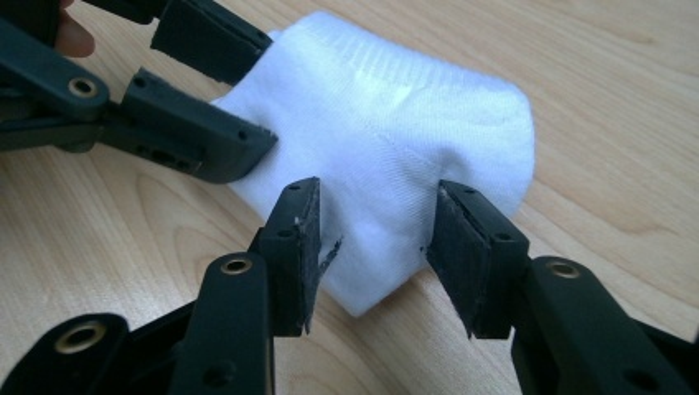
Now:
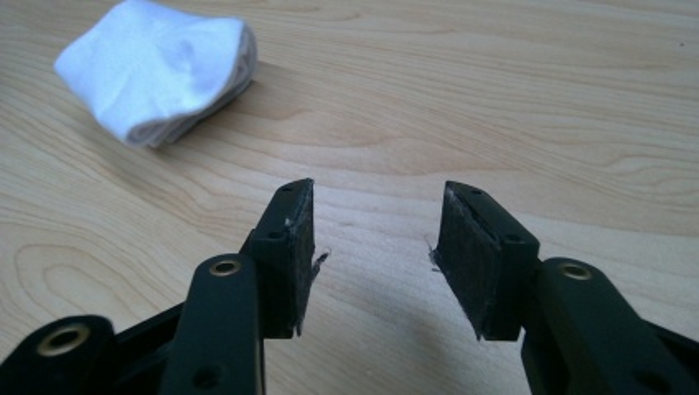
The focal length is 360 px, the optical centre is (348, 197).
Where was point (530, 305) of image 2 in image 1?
on the gripper
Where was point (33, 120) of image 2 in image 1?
hidden
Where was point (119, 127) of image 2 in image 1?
hidden
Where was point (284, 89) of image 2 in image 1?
[624, 176]
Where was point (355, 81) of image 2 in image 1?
out of view
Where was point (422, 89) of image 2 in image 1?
out of view
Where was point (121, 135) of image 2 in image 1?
hidden
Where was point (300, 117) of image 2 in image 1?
[660, 241]
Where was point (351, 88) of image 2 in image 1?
out of view
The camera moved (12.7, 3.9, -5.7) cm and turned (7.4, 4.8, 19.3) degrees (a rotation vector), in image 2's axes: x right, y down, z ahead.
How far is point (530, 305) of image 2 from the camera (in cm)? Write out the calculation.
In image 1: it moves with the camera, so can't triangulate
Depth by eye ≈ 6.3 cm
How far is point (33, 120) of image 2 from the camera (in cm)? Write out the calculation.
In image 1: hidden, so can't triangulate
Depth by eye ≈ 21.7 cm
